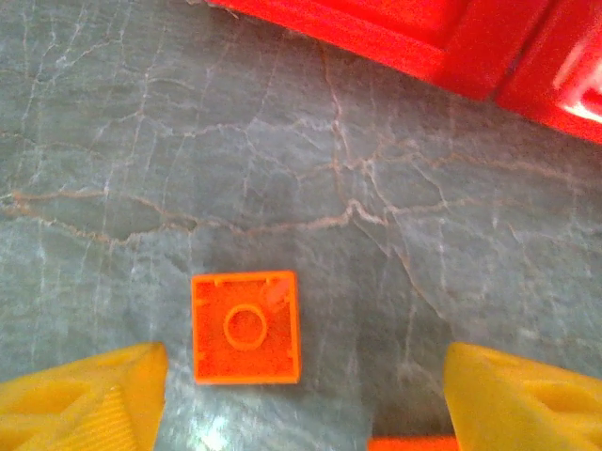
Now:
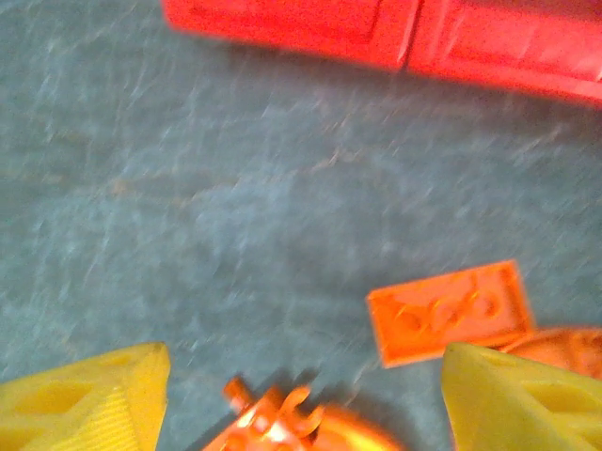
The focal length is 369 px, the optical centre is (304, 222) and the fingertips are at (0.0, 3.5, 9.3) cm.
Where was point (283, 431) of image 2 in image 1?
out of view
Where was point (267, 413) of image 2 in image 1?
out of view
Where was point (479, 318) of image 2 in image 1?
out of view
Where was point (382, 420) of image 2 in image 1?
out of view
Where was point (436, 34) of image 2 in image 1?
[569, 59]
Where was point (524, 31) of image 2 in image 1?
out of view
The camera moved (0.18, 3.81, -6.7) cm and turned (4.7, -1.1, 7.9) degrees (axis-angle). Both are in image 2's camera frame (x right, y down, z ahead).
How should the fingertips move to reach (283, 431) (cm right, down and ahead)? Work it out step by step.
Match in image 1: out of view, so can't triangulate
Estimated depth ≈ 15.4 cm
Right of the camera = (x - centre x) * depth / focal length = (283 - 304) * 15.4 / 369 = -0.9 cm
Down from the camera = (y - centre y) * depth / focal length = (431 - 222) * 15.4 / 369 = 8.7 cm
Offset = (right, down, depth) - fingertips = (-0.9, 8.7, 15.4) - (0.0, 3.5, 9.3) = (-0.9, 5.2, 6.1) cm
If I closed now, would that point be between the fingertips? no
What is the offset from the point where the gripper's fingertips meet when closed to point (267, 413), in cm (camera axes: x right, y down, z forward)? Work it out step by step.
Match in image 1: out of view, so can't triangulate
Estimated depth ≈ 15.7 cm
Right of the camera = (x - centre x) * depth / focal length = (267 - 304) * 15.7 / 369 = -1.6 cm
Down from the camera = (y - centre y) * depth / focal length = (413 - 222) * 15.7 / 369 = 8.1 cm
Offset = (right, down, depth) - fingertips = (-1.6, 8.1, 15.7) - (0.0, 3.5, 9.3) = (-1.6, 4.6, 6.4) cm
If I closed now, would that point be between the fingertips? no
